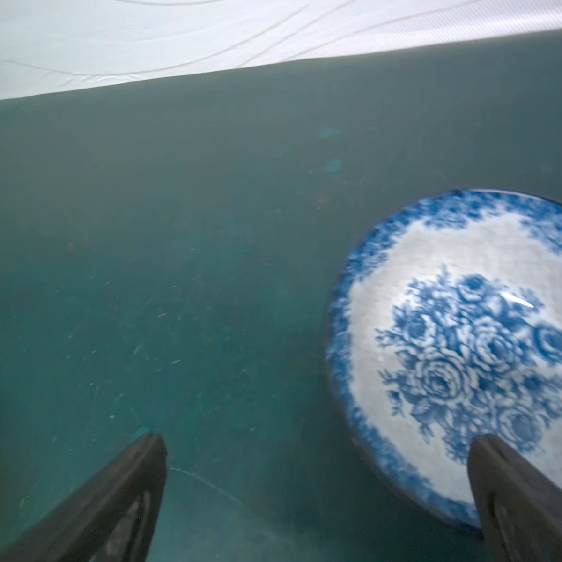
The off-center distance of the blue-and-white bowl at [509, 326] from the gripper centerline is ten centimetres to the right.
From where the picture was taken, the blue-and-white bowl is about fifteen centimetres away.
